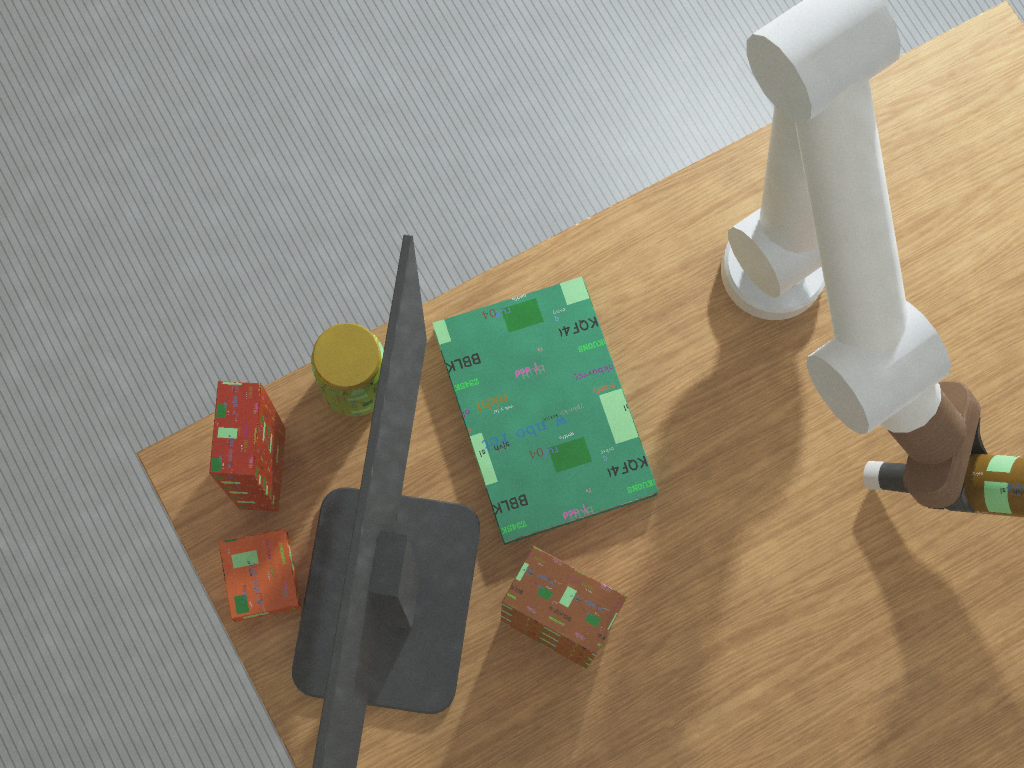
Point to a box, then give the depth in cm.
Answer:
(560, 607), 156.8 cm

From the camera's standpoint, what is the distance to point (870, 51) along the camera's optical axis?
1.36 meters

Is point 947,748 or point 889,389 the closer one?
point 889,389

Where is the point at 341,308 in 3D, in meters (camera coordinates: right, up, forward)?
(-0.264, 0.117, 2.564)

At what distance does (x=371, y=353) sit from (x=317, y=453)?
0.15 metres

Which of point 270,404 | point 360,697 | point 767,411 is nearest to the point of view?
point 360,697

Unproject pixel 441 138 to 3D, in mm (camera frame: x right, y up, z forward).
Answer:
(-112, 390, 2636)

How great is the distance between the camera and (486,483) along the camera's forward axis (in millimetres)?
1739

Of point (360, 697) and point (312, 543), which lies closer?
point (360, 697)

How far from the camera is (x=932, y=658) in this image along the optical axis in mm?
1722

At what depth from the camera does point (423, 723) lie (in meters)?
1.70

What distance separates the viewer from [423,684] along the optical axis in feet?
5.58

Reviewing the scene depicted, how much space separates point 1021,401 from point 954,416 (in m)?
0.27

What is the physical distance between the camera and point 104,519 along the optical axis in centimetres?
247.8

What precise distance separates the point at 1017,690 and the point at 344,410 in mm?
758

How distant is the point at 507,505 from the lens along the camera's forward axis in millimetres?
1734

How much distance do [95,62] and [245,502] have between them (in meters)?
1.21

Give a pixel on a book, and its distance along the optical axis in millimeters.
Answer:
(544, 410), 1760 millimeters

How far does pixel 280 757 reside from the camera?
7.857 feet
